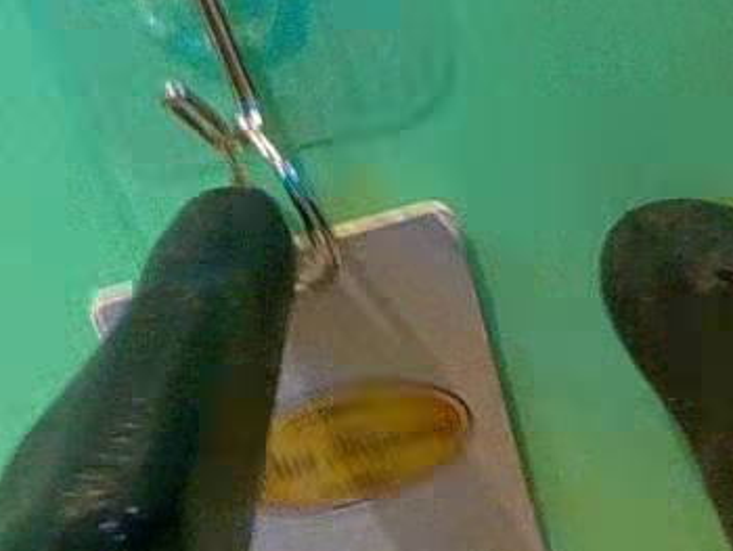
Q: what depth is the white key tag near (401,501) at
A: approx. 5.1 in
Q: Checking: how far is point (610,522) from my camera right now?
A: approx. 4.9 in
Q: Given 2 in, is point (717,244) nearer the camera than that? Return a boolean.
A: false
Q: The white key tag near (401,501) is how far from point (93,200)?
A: approx. 2.5 in
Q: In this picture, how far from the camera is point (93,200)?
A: approx. 4.9 in
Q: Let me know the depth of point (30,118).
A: approx. 4.7 in
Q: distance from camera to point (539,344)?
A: approx. 4.6 in
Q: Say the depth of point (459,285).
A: approx. 4.5 in
